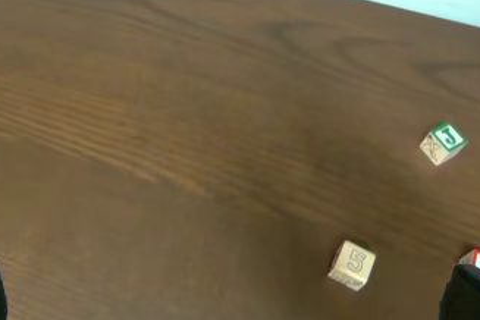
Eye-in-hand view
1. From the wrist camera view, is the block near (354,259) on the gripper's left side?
no
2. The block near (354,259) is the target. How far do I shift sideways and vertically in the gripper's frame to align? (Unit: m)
right by 0.122, down by 0.229
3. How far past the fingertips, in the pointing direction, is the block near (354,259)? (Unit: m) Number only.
0.259
